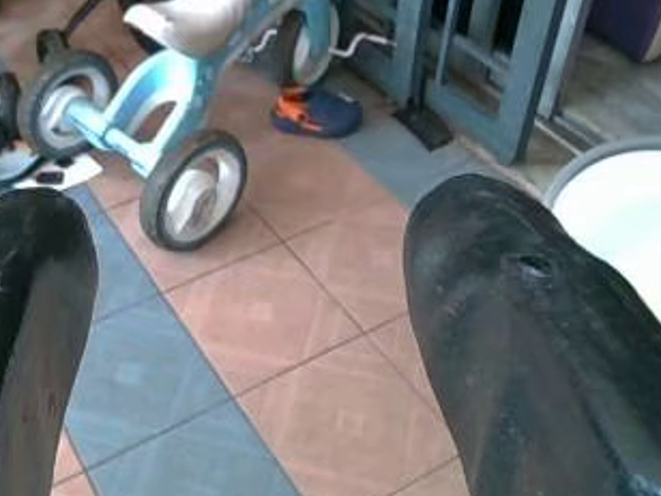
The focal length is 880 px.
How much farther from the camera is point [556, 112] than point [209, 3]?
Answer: 8.6 inches
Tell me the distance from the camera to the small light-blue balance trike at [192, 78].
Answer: 47.0 inches
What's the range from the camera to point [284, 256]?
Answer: 47.3 inches
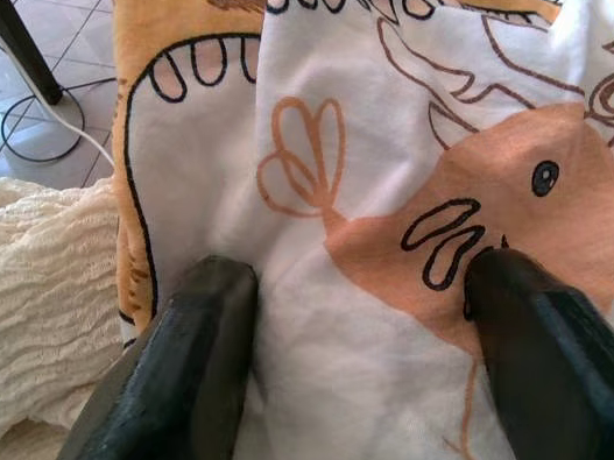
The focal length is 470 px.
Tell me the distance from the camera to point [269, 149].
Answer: 3.7 inches
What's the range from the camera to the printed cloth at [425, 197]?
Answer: 3.7 inches
